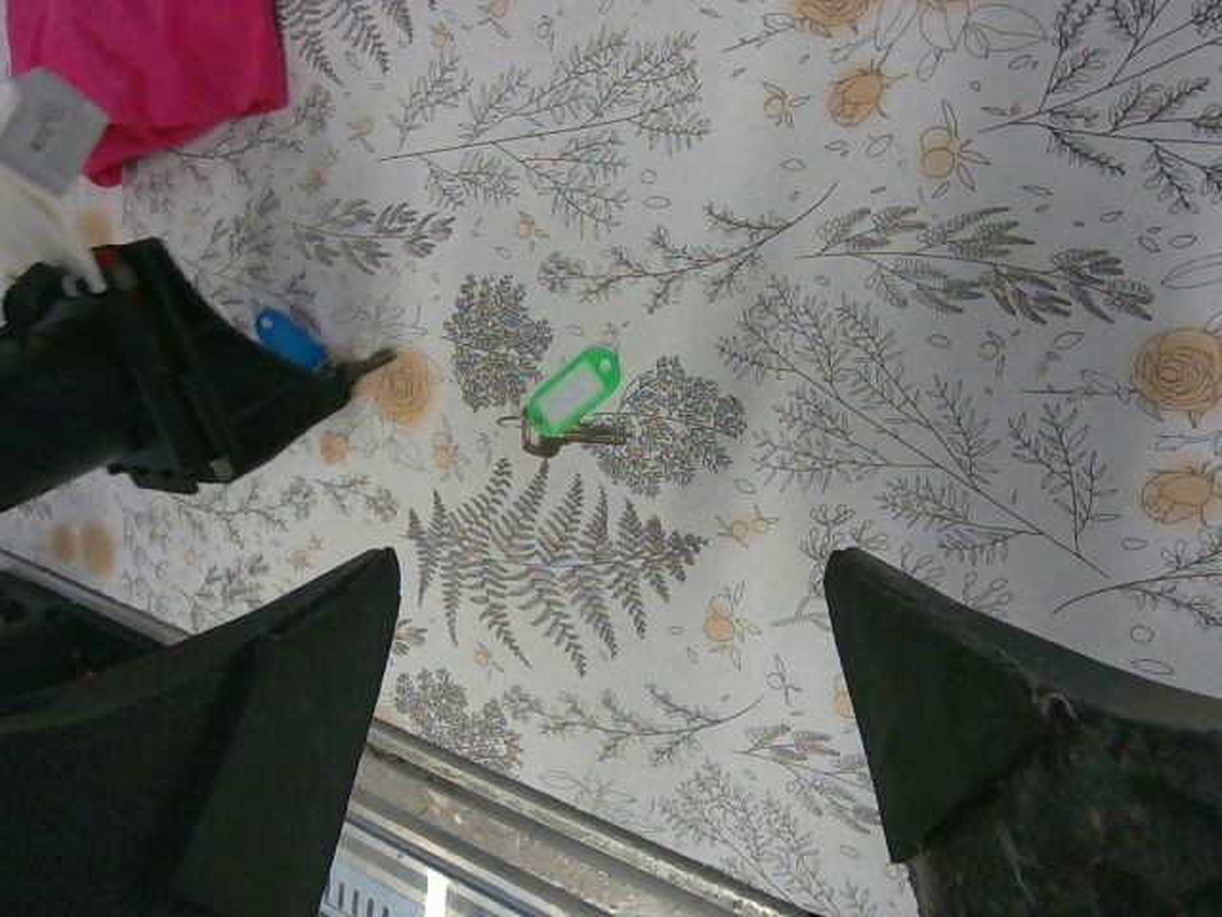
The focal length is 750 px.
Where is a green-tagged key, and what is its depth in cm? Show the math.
Position in the image: (566, 400)
Endpoints: (535, 426), (616, 353)
Size in pixels = sqrt((616 - 535)^2 + (426 - 353)^2) = 109 px
True size: about 5.1 cm
Distance from the camera = focal length * true size / size in pixels = 750 * 5.1 / 109 = 35.1 cm
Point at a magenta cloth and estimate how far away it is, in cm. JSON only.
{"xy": [176, 67], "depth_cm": 38.2}
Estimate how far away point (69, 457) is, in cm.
27.3
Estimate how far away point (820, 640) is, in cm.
29.4
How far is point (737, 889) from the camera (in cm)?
32.1
